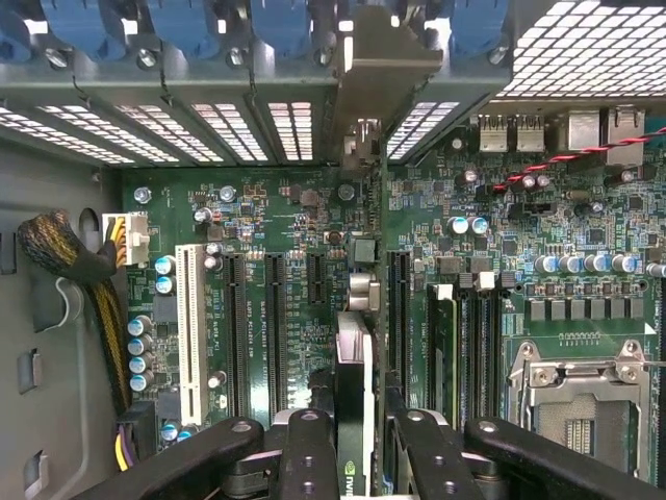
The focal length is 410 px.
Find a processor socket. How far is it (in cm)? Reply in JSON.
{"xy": [588, 405], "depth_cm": 20.9}
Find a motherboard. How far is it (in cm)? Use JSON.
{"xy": [518, 307], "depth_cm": 20.8}
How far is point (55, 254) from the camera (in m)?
0.133
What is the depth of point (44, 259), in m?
0.133
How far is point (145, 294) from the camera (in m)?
0.201
